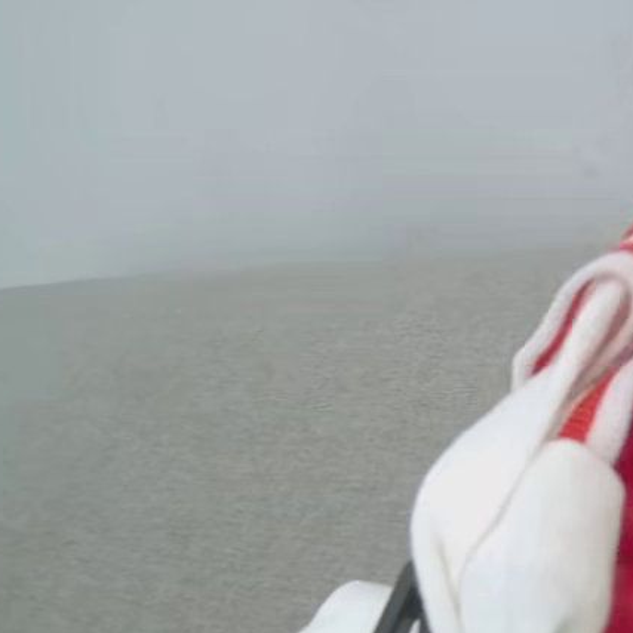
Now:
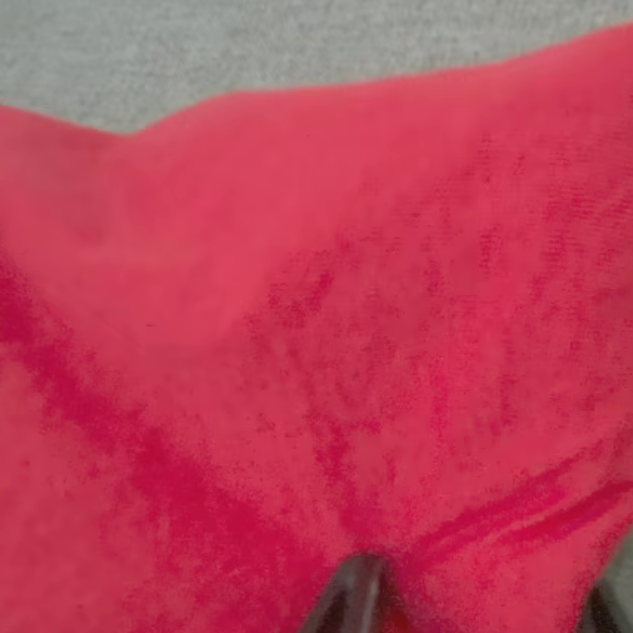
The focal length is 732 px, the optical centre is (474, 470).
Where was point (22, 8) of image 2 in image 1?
[62, 540]
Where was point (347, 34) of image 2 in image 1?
[257, 591]
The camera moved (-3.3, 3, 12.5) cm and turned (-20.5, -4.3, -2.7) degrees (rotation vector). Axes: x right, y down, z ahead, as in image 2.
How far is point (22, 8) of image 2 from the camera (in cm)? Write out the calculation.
Same point in image 1: (62, 540)
Lens distortion: too large to triangulate
Estimated depth ≈ 18.3 cm
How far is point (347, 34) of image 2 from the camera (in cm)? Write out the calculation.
Same point in image 1: (257, 591)
Lens distortion: small
Corrected for the turn = (257, 591) rotated by (20.5, 4.3, 2.7) degrees = (315, 317)
Shift in y = 317 − 34 = 283 px
Pixels from centre = 317 − 470 = -153 px
Depth = (focal length × move down − pixels from centre × move ahead) / shift = (732 × 3 − (-153) × 12.5) / 283 = (2196 − (-1912.5)) / 283 = 4108.5 / 283 = 14.5 cm
